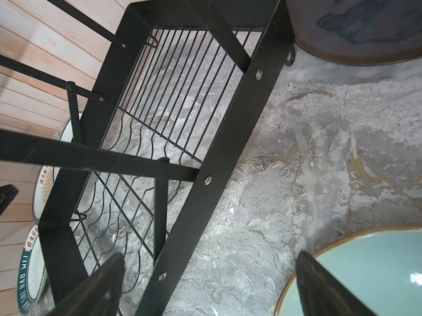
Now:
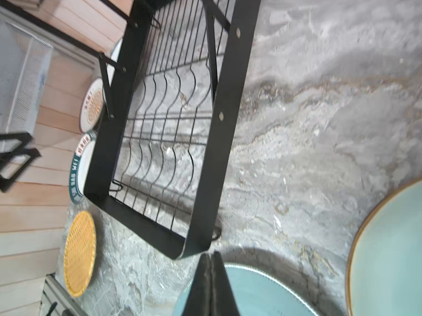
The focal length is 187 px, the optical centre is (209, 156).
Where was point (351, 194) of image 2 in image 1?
[268, 274]
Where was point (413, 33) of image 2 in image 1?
[282, 117]
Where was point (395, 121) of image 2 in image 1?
[286, 196]
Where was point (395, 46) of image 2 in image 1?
[273, 129]
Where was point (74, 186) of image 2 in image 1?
[24, 290]
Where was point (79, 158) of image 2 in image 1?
[29, 253]
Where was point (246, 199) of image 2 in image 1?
[185, 288]
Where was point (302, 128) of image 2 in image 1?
[220, 207]
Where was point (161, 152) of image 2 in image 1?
[108, 239]
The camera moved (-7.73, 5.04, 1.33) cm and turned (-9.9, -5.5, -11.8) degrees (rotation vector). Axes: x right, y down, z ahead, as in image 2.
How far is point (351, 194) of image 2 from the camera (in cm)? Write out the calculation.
Same point in image 1: (268, 274)
Lens distortion: small, but non-square pixels can throw off triangulation
Depth by eye ≈ 17.0 cm
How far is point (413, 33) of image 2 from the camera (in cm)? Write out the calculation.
Same point in image 1: (282, 117)
Lens distortion: small, but non-square pixels can throw off triangulation
Depth by eye ≈ 16.4 cm
